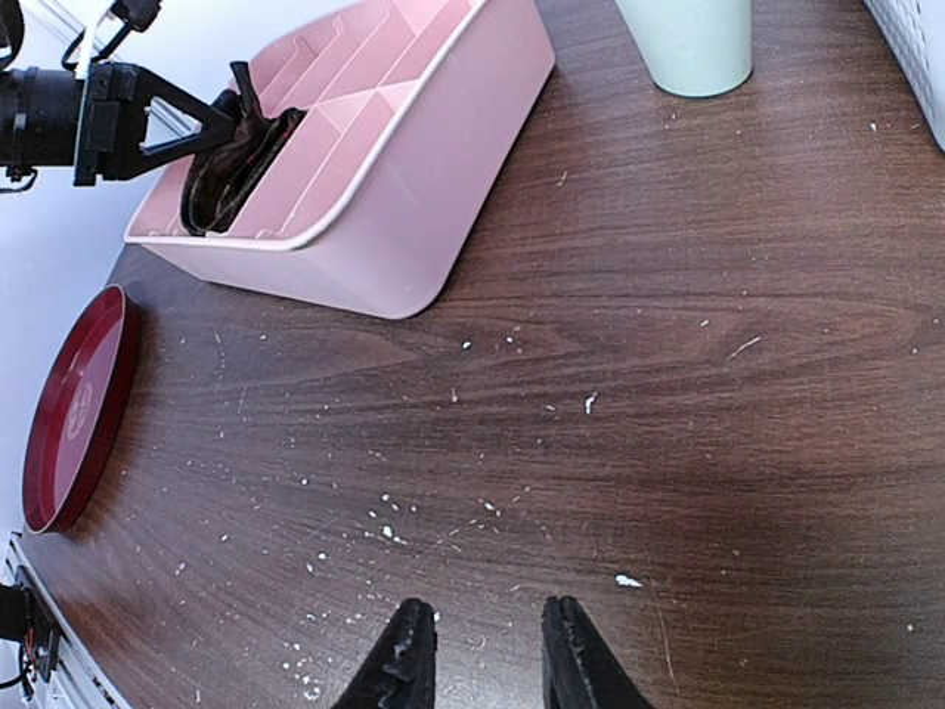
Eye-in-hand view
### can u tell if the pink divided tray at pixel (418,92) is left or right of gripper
left

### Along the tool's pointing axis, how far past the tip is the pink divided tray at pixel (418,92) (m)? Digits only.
0.16

